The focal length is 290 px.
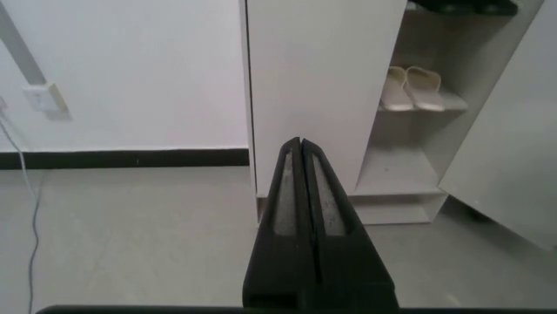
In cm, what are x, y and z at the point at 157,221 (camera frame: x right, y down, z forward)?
(-37.1, 18.6, 87.9)

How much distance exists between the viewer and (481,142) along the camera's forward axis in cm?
65.0

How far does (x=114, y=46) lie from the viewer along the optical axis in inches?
30.17

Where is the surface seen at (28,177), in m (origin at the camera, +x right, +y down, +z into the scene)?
(-0.876, 0.059, 0.999)

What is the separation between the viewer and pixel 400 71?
0.721 meters

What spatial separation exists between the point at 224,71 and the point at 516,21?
2.205ft

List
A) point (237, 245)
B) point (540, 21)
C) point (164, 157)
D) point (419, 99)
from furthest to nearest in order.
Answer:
point (164, 157)
point (237, 245)
point (419, 99)
point (540, 21)

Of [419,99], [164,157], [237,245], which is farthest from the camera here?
[164,157]

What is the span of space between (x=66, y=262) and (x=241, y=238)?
482 millimetres

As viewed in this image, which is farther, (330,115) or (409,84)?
(409,84)

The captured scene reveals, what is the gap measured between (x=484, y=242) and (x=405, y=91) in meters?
0.532

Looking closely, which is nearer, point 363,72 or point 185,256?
point 363,72

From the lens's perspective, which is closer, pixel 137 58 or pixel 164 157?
pixel 137 58

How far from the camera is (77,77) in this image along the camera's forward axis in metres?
0.818

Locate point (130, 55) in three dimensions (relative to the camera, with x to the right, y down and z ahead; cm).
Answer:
(-40.6, -28.9, 78.4)

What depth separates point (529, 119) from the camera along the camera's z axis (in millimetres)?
567

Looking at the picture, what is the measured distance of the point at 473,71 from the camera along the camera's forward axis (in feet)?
2.181

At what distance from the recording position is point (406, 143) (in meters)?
0.925

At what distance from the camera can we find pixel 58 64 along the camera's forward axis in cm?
79.2

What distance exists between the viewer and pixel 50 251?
31.75 inches

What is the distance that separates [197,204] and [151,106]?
337 millimetres

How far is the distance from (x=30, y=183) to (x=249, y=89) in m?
0.948

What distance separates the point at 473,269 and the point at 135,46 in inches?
43.91
